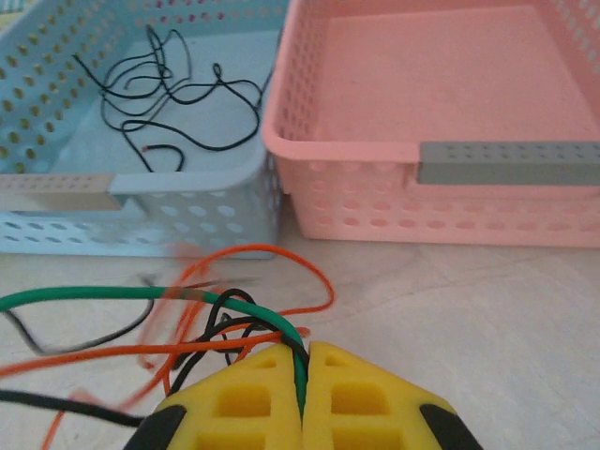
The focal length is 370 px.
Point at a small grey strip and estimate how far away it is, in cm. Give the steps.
Position in the image: (448, 163)
Opposite edges: (509, 142), (509, 184)
Span in pixels = 184 - 142 = 42 px
Actual span ≈ 1.6 cm
Depth = focal length × actual span / span in pixels = 370 × 1.6 / 42 = 14.1 cm
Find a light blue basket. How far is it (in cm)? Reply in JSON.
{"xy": [78, 196], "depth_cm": 15.5}
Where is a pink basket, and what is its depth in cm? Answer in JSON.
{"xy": [427, 121], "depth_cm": 26.7}
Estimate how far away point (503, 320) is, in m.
0.182
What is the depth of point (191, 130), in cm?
29.6
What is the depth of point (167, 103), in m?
0.322
